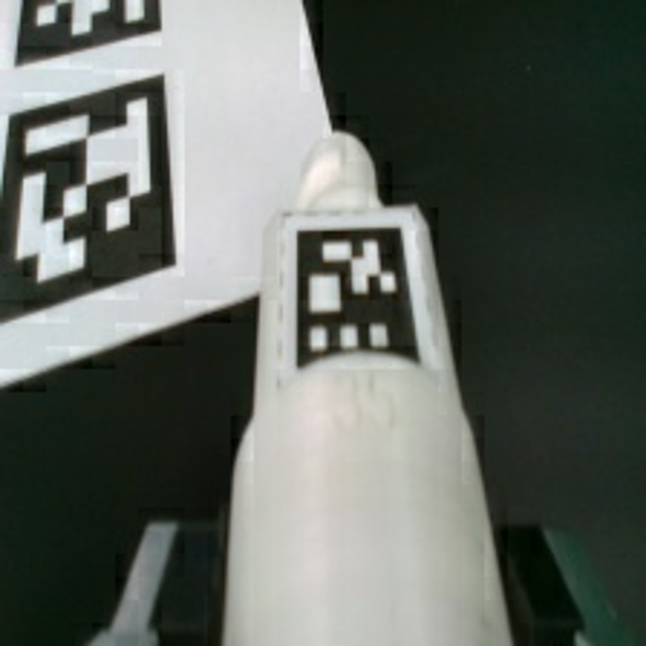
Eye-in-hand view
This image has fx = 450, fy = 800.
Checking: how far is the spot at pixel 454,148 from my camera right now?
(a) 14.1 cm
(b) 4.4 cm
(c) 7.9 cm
a
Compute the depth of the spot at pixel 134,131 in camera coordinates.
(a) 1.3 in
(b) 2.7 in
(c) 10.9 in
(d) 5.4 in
d
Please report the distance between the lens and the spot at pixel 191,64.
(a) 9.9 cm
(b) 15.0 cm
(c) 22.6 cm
b
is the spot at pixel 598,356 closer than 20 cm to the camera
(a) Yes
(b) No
a
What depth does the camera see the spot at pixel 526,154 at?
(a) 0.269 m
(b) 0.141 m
b
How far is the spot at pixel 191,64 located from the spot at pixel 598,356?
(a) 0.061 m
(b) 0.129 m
b
